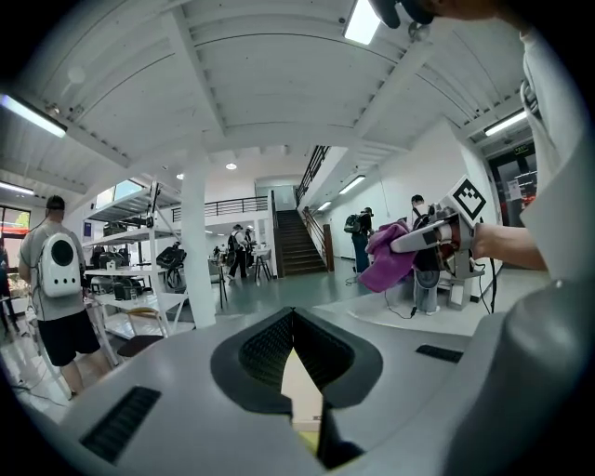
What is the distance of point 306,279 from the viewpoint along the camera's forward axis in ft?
10.29

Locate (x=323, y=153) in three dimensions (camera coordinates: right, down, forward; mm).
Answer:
(771, -2250, 3335)

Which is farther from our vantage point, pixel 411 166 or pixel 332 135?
pixel 411 166

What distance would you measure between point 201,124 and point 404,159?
3.52m

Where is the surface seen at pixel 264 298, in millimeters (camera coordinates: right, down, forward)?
(-486, 996, 2196)

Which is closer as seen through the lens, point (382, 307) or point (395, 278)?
point (395, 278)

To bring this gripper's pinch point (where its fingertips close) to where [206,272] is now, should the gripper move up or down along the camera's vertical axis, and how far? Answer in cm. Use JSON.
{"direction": "down", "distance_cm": 38.7}

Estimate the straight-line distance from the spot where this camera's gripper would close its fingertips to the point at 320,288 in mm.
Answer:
2503

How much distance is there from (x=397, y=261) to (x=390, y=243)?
0.111ft

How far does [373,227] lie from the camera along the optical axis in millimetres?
3479

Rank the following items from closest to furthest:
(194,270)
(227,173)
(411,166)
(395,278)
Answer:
1. (395,278)
2. (194,270)
3. (411,166)
4. (227,173)

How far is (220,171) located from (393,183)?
7.28m

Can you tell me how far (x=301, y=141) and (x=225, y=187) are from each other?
5.86m

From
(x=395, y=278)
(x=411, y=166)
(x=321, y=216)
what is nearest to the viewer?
(x=395, y=278)

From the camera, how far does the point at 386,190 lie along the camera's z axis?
2.82m

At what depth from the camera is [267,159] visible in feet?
21.09

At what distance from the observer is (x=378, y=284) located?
22.3 cm

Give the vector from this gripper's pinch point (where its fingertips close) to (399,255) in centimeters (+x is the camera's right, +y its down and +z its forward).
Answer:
(16.6, -2.6, 8.9)

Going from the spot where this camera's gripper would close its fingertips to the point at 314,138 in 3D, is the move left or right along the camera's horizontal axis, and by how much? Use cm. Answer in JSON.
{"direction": "right", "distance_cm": 29.2}

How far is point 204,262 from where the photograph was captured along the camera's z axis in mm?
1615

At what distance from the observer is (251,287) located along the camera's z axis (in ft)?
9.33

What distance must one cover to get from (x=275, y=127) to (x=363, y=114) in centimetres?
126.9

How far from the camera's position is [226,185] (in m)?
6.33

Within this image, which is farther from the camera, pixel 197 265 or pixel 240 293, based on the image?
pixel 240 293

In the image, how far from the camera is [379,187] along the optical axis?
9.869ft

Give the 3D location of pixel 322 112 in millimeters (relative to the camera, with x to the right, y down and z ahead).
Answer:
(383, -1721, 1497)

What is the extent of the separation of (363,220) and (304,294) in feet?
5.98
